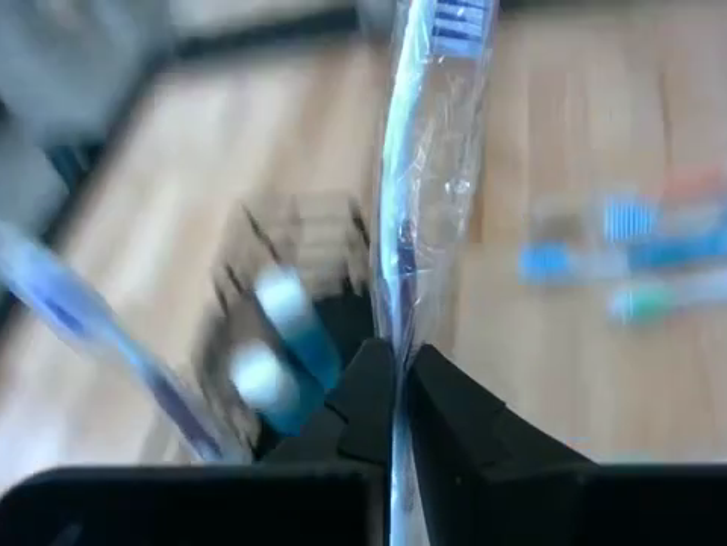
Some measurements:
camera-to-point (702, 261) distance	30.7 cm
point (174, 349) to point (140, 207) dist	17.2 cm
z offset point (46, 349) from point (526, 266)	8.5 cm
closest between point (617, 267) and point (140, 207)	point (617, 267)
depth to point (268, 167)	45.5 cm
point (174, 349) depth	37.4 cm
